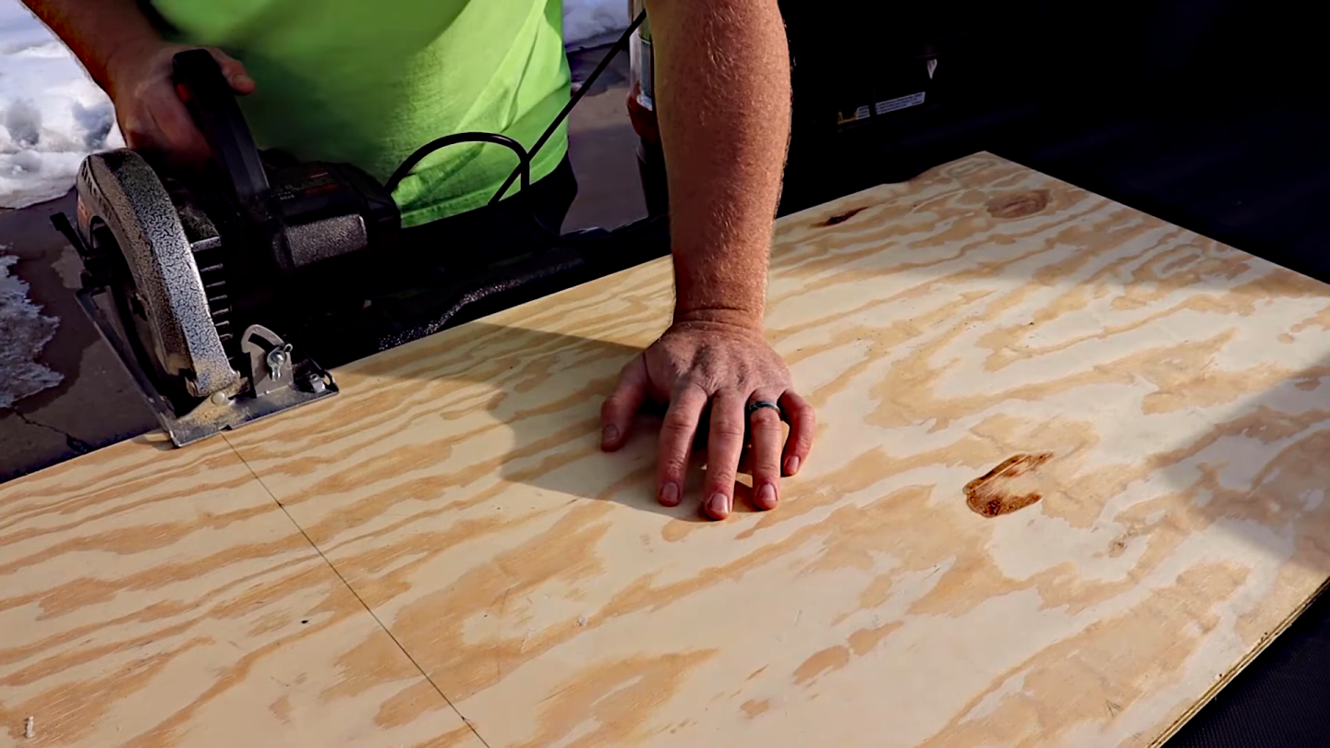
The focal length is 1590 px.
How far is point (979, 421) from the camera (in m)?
1.105
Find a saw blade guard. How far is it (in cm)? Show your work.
Pixel: (156, 266)
Edge pixels: (102, 154), (217, 392)
Size in the image = sqrt((217 - 102)**2 + (392 - 154)**2) = 264 px
Real size ~ 16.6 cm
Distance from the camera = focal length * real size / size in the image = 1590 * 16.6 / 264 = 100.0 cm
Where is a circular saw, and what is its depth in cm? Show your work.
Pixel: (218, 262)
Edge pixels: (187, 443), (211, 54)
Size in the image = sqrt((211 - 187)**2 + (443 - 54)**2) = 390 px
Real size ~ 25.6 cm
Distance from the camera = focal length * real size / size in the image = 1590 * 25.6 / 390 = 104.4 cm
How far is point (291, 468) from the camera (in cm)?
104.7
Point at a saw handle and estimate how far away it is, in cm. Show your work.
Pixel: (220, 121)
Edge pixels: (185, 51), (257, 198)
Size in the image = sqrt((257 - 185)**2 + (198 - 51)**2) = 164 px
Real size ~ 10.6 cm
Distance from the camera = focal length * real size / size in the image = 1590 * 10.6 / 164 = 102.8 cm
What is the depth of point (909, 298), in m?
1.248
